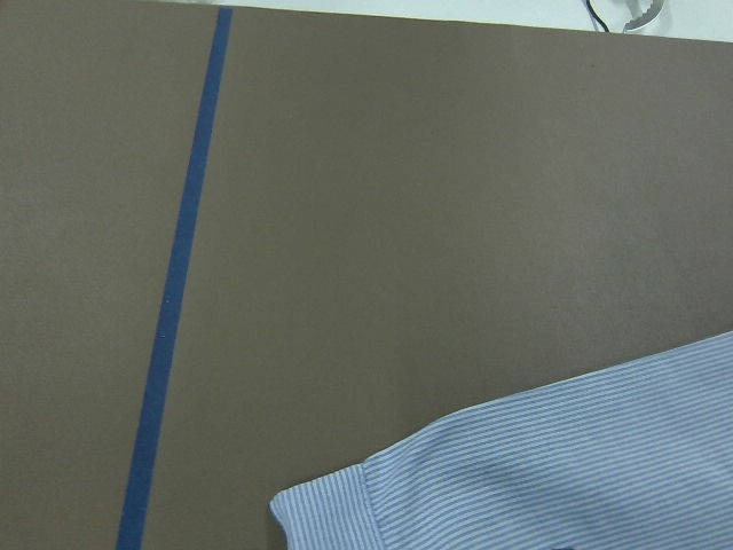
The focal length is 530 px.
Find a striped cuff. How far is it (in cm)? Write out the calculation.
Location: (324, 512)
Endpoints: (284, 529), (369, 507)
Span in the image = sqrt((369 - 284)^2 + (529 - 507)^2) = 88 px
Real span ≈ 3.6 cm
Distance = focal length * real span / span in the image = 530 * 3.6 / 88 = 21.7 cm
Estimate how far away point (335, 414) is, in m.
0.249
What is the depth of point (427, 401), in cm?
25.6
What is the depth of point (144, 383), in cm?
24.8
